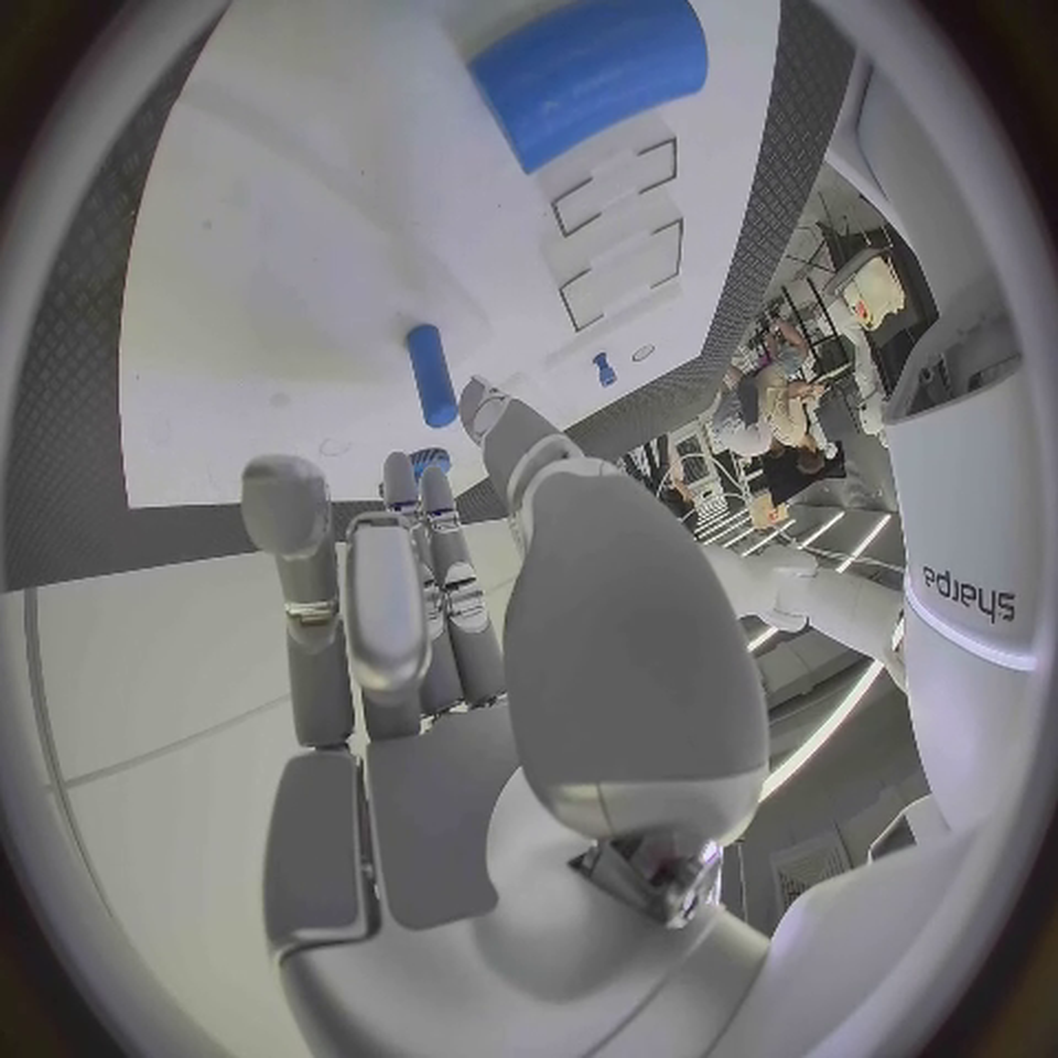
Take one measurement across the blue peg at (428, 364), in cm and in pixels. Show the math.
True size ≈ 4.5 cm
Opposite edges: (419, 325), (444, 425)
Apparent size = sqrt((444 - 419)^2 + (425 - 325)^2) = 103 px
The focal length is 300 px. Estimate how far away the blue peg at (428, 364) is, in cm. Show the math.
Distance from the camera = focal length * true size / apparent size = 300 * 4.5 / 103 = 13.1 cm
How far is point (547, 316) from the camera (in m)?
0.159
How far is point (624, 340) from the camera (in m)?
0.209
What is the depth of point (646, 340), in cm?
21.9
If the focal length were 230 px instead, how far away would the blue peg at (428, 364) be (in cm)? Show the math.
Distance from the camera = focal length * true size / apparent size = 230 * 4.5 / 103 = 10.0 cm
